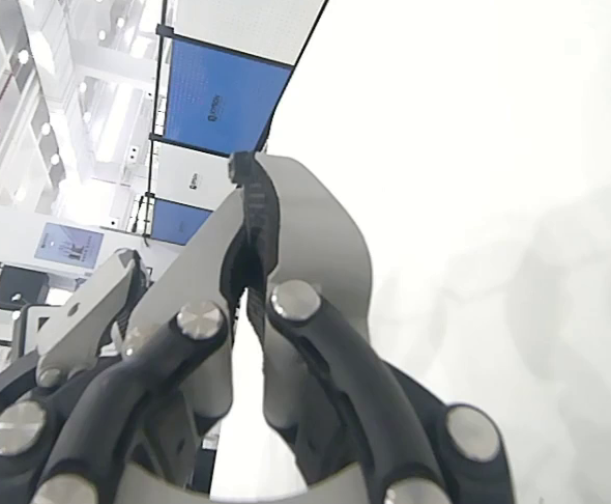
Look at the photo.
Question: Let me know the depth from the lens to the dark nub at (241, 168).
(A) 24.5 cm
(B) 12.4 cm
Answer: B

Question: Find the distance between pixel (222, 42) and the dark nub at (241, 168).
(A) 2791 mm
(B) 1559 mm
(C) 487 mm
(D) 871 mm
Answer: A

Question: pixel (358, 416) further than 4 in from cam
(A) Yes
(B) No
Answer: B

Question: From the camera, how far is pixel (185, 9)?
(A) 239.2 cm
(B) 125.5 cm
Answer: A

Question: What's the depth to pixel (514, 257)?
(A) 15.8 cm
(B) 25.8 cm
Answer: A

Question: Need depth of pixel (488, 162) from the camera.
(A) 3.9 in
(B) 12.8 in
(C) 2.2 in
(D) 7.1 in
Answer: D

